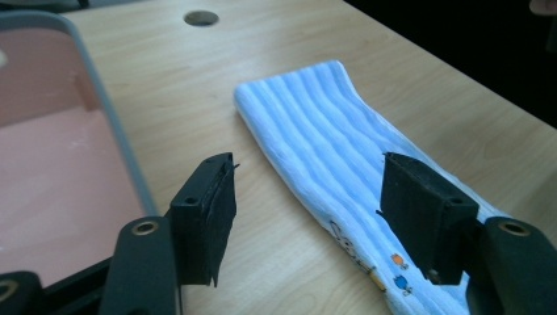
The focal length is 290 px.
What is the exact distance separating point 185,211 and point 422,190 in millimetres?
63

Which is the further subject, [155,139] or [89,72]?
[155,139]

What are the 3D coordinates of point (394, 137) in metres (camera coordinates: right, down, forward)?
(0.112, -0.020, 0.275)

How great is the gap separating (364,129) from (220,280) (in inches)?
7.31

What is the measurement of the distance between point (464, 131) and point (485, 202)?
0.306 feet

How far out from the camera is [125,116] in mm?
277

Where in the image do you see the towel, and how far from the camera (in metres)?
[315,138], 0.260 metres

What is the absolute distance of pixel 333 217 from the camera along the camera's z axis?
20.6 centimetres

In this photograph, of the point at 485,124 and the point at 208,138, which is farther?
the point at 485,124

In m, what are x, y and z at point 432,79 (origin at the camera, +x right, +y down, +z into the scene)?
(0.199, -0.101, 0.365)

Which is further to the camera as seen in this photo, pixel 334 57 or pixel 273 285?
pixel 334 57

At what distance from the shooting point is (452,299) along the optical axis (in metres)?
0.180

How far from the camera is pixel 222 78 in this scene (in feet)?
1.074

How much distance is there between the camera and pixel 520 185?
0.267 m

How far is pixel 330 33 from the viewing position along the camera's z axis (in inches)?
16.37

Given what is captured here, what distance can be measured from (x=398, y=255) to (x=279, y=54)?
278 millimetres

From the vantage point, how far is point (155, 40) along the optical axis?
365mm

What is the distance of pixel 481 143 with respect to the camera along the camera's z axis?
0.981 feet
